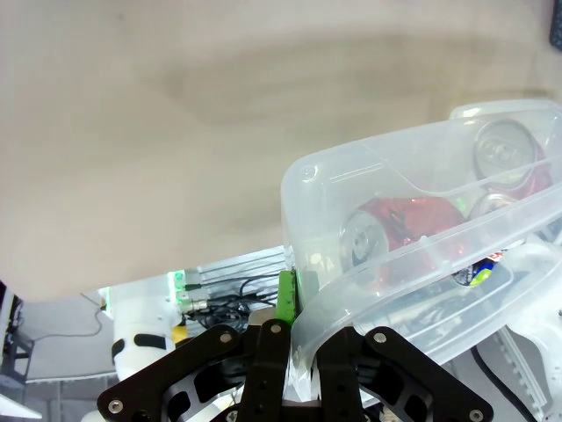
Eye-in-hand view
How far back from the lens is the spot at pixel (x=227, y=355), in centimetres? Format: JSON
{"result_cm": 9.8}
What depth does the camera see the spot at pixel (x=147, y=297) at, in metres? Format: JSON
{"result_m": 0.531}
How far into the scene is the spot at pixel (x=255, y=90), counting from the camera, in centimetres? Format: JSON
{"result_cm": 29.1}
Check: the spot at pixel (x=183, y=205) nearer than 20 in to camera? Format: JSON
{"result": true}
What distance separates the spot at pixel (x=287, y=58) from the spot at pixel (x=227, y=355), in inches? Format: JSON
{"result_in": 10.4}
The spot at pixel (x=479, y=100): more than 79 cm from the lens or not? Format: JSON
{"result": false}
